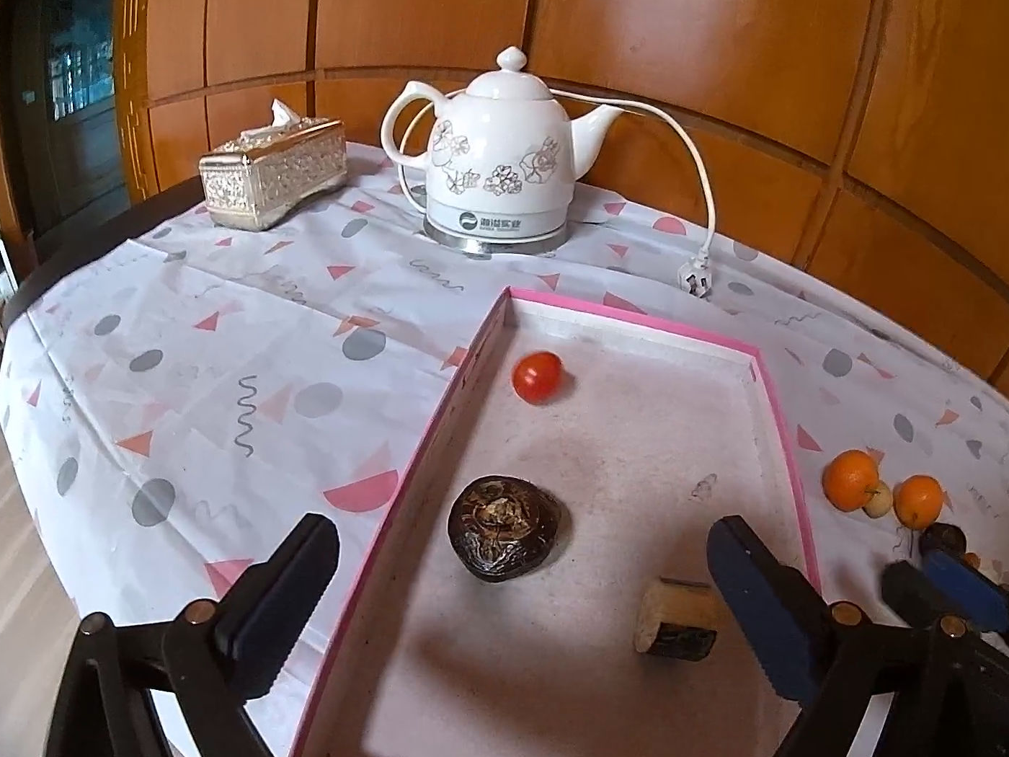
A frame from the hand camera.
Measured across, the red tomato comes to 31 millimetres.
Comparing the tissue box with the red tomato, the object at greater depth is the tissue box.
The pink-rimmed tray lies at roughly 136 millimetres from the camera.
